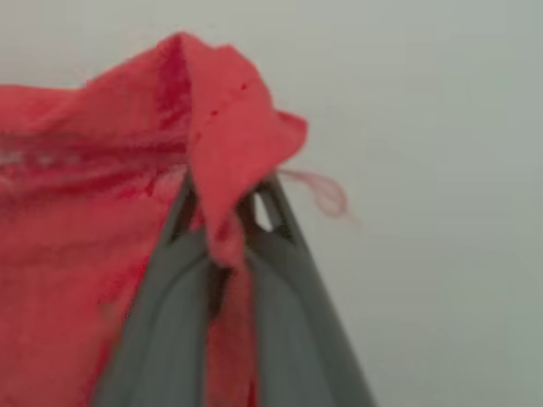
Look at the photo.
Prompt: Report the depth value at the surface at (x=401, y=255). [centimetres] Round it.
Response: The camera is 31cm from the surface at (x=401, y=255).

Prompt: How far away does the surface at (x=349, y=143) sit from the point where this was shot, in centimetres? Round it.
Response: Close to 27cm.

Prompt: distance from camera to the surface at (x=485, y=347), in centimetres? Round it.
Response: The depth is 35cm.

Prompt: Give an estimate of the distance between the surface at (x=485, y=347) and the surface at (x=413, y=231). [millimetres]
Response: Straight line: 102mm.

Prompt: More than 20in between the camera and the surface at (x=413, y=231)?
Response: no

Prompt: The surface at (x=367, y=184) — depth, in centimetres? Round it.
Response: Around 29cm.

